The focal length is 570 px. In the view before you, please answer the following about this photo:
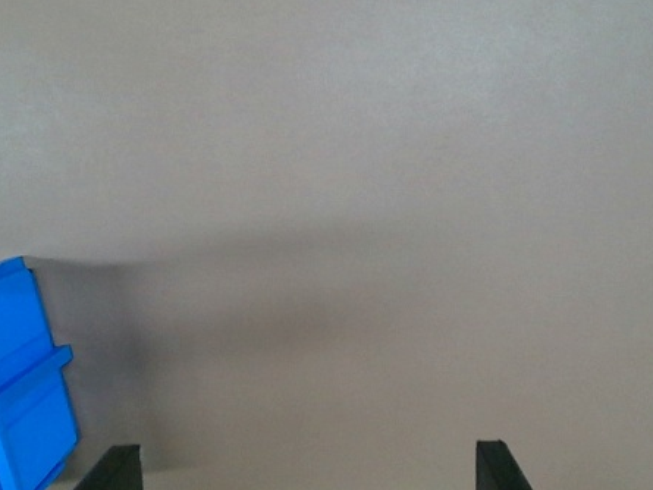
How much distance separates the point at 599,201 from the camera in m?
0.605

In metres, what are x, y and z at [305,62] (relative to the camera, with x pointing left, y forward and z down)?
(0.021, 0.601, -0.193)

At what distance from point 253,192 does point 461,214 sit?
23.2 centimetres

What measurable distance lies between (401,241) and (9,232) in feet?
1.489

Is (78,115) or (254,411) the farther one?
(254,411)

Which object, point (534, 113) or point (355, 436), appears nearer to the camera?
point (534, 113)

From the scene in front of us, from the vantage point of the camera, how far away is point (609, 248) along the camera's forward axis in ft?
2.015

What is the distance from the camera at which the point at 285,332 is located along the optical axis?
26.27 inches

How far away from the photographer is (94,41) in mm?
615

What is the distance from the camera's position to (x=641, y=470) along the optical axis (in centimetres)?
66.5

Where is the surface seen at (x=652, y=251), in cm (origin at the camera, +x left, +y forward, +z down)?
(-36.0, 61.1, 0.7)

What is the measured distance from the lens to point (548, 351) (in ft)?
2.116

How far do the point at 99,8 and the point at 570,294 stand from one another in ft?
1.969

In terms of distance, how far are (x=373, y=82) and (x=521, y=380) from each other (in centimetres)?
38.0

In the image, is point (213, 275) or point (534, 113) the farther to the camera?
point (213, 275)

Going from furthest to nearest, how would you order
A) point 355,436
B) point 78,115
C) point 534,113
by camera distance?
point 355,436 → point 78,115 → point 534,113

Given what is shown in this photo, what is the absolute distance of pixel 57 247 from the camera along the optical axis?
669 mm

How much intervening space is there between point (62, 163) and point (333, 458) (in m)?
0.471

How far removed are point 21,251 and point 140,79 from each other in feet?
0.816

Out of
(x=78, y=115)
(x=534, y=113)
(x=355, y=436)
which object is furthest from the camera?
(x=355, y=436)

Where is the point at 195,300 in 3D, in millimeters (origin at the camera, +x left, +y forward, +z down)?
(152, 668, 64)

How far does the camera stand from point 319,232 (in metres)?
0.639

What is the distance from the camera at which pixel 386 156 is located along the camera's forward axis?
24.19 inches
